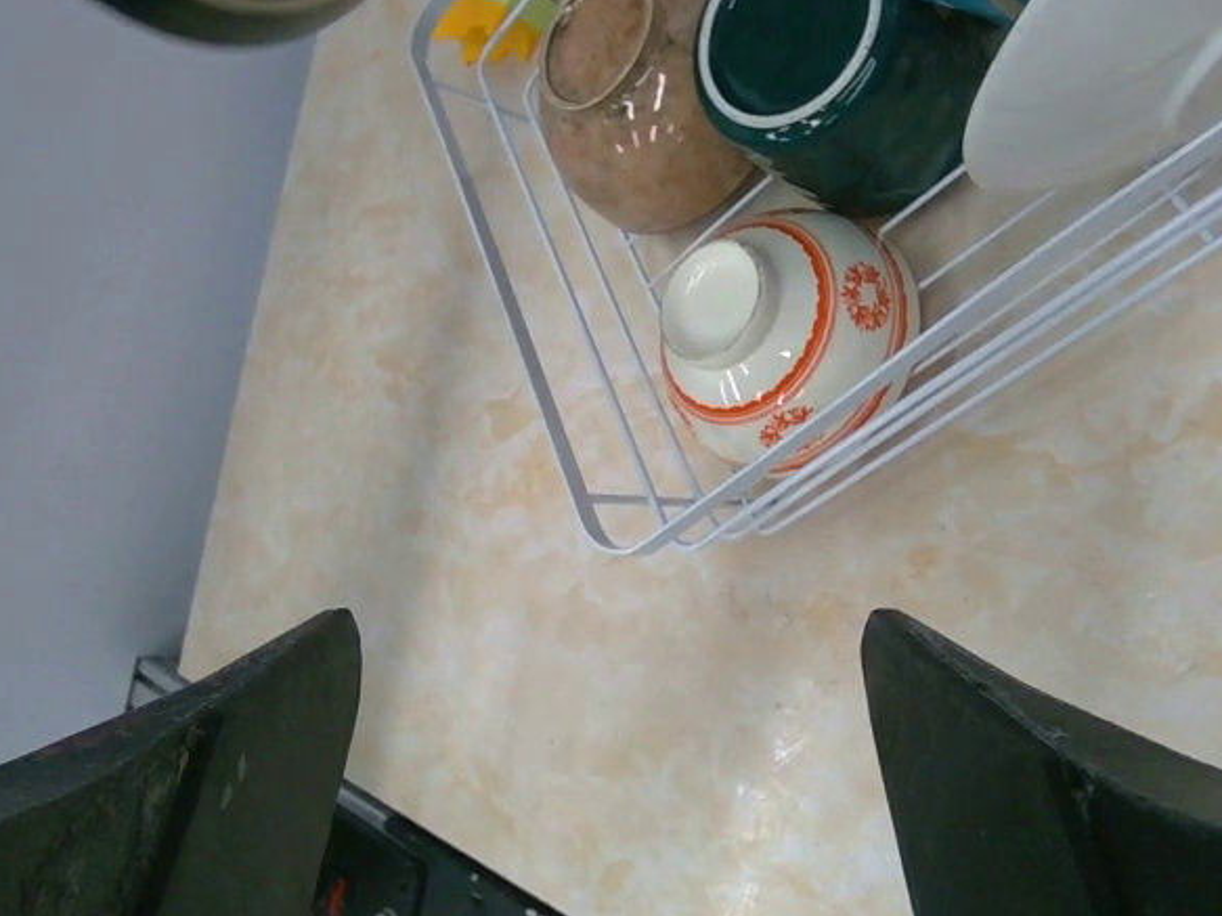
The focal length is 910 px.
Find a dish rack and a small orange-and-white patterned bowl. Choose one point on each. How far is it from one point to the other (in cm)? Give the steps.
Dish rack: at (594, 275), depth ≈ 50.0 cm
Small orange-and-white patterned bowl: at (793, 296), depth ≈ 33.2 cm
Offset in the image plane ≈ 9.5 cm
Depth offset = 50.0 − 33.2 = 16.8 cm
Straight-line distance = √(offset in the image plane² + depth offset²) = √(9.5² + 16.8²) = 19.3 cm
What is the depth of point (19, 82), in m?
0.643
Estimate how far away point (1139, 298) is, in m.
0.323
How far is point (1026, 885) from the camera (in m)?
0.090
